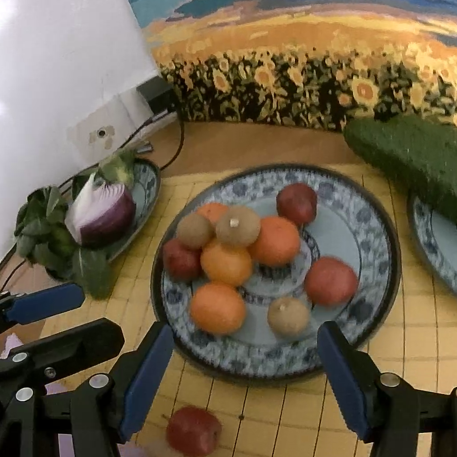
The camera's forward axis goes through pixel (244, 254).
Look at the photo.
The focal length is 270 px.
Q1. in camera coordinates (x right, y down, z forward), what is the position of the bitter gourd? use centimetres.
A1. 12.2, -6.7, 14.9

